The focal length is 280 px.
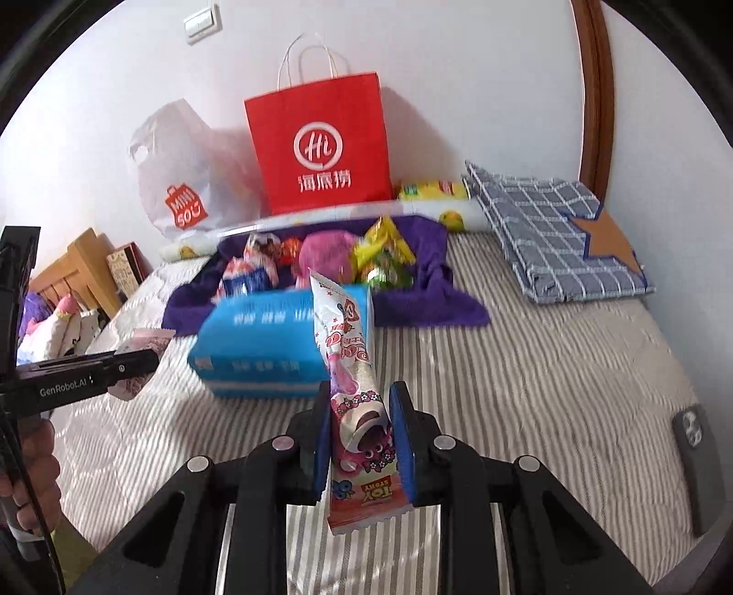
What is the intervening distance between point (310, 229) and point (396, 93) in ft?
1.048

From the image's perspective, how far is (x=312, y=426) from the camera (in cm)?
8.7

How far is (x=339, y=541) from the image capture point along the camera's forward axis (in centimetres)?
14.2

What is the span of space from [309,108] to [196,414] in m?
0.453

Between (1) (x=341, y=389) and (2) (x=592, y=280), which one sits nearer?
(1) (x=341, y=389)

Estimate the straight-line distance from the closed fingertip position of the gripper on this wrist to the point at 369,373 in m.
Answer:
0.026

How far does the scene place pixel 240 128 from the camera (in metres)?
0.455

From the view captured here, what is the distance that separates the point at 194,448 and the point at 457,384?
0.238m

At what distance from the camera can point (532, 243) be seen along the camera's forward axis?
0.996 ft

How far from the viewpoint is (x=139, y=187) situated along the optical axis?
15.51 inches

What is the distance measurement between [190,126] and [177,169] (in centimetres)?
8.5

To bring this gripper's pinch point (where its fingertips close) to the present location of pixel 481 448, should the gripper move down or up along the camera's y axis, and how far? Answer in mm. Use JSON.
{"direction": "down", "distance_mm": 60}

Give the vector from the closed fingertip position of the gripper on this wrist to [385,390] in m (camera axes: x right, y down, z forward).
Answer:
(0.019, 0.024, 0.102)

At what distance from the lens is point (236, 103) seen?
41.3 cm

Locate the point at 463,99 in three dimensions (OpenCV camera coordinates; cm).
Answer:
(19.6, -42.0, 39.3)

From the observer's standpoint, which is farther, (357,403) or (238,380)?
(238,380)

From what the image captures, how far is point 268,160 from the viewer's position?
42.2 centimetres

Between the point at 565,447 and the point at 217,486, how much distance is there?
22.9 centimetres

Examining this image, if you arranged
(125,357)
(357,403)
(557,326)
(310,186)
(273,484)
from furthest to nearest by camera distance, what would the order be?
(310,186) → (557,326) → (125,357) → (357,403) → (273,484)

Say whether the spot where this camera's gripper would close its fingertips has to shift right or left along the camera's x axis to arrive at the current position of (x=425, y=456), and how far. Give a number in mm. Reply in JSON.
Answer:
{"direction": "right", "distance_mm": 17}

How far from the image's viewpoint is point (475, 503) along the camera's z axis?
0.171 feet

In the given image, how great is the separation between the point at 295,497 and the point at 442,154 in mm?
593

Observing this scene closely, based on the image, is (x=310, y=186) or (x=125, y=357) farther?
(x=310, y=186)

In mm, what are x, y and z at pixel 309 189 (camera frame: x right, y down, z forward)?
(-93, -228, 458)

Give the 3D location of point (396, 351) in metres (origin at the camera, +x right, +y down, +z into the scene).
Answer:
(0.032, 0.032, 0.262)

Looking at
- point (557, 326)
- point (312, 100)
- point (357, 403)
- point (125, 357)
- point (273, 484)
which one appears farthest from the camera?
point (312, 100)

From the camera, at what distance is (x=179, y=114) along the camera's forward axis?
0.322 meters
